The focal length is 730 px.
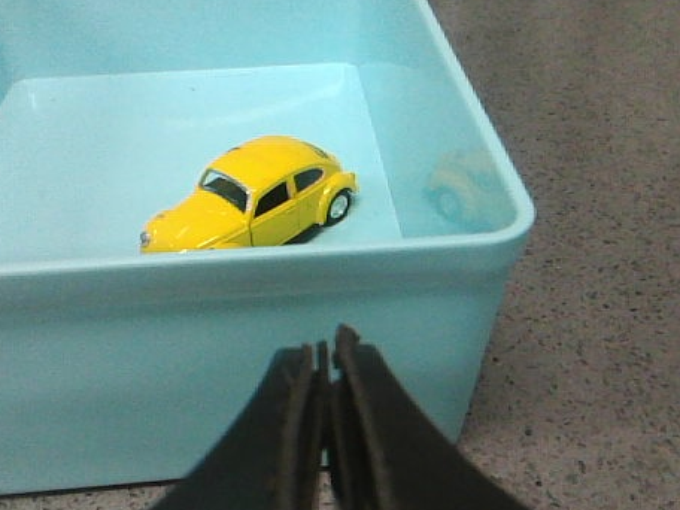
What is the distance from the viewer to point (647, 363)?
283 millimetres

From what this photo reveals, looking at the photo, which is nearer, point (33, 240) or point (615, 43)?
point (33, 240)

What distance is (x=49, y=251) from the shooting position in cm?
33.3

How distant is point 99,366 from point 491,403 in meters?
0.14

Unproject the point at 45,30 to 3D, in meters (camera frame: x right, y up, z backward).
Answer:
(-0.181, 0.138, -0.444)

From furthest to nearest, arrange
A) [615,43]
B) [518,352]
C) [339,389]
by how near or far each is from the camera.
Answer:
1. [615,43]
2. [518,352]
3. [339,389]

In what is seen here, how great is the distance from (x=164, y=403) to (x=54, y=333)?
41mm

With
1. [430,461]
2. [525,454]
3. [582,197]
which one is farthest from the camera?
[582,197]

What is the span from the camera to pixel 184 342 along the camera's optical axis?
19.4cm

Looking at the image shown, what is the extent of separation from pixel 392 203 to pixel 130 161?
14.5 centimetres

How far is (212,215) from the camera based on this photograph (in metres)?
0.30

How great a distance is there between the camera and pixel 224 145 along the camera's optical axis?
403 millimetres

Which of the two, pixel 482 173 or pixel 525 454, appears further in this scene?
pixel 525 454

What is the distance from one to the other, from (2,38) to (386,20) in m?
0.24

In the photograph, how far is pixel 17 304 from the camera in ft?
0.59

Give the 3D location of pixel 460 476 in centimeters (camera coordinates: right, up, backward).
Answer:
(1.3, -2.4, -8.0)

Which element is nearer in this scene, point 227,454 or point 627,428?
point 227,454

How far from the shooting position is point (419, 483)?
0.08 meters

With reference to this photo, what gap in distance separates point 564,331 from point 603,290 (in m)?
0.03

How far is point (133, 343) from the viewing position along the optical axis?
0.633ft

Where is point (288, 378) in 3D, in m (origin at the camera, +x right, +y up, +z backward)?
(-0.008, -0.018, -0.108)

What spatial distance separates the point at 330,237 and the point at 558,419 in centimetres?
12.9

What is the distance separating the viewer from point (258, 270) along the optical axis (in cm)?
17.7
